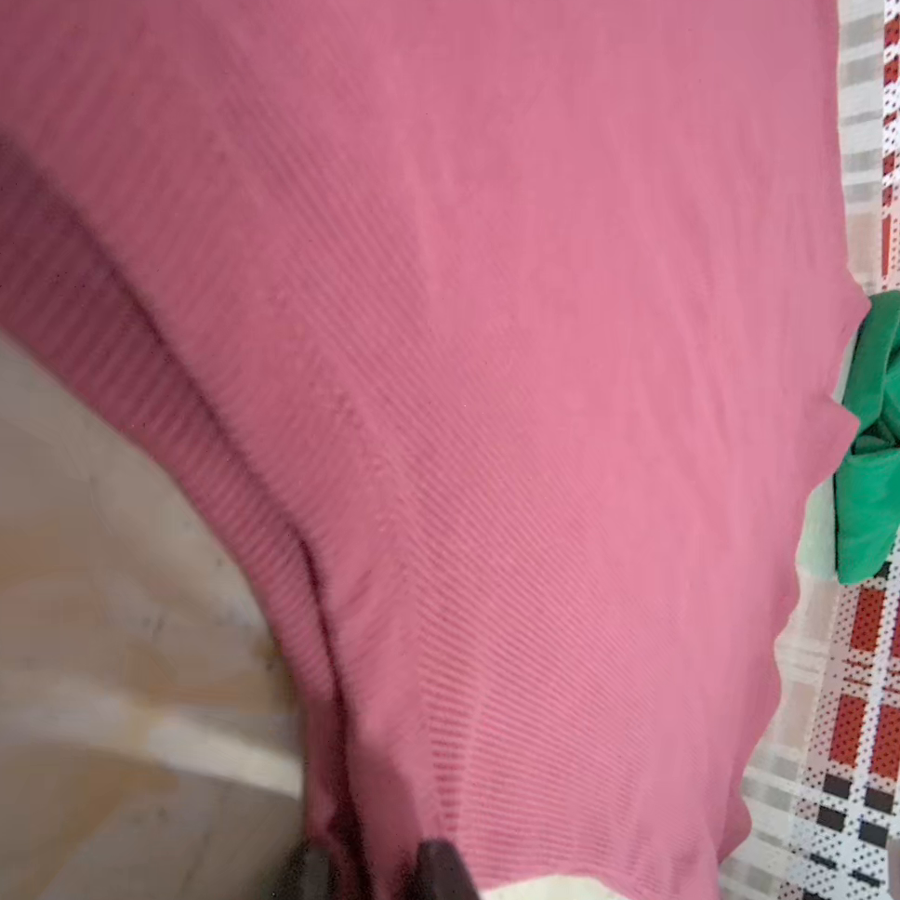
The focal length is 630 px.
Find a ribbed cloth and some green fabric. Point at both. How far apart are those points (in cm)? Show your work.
Ribbed cloth: pixel (416, 240), depth ~ 9.0 cm
Green fabric: pixel (880, 476), depth ~ 46.5 cm
Difference in the image plane ~ 37.5 cm
Depth difference = 46.5 - 9.0 = 37.5 cm
Distance = sqrt(difference in the image plane**2 + depth difference**2) = sqrt(37.5**2 + 37.5**2) = 53.0 cm
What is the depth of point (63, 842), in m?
0.07
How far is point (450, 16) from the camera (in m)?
0.09
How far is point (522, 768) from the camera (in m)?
0.14
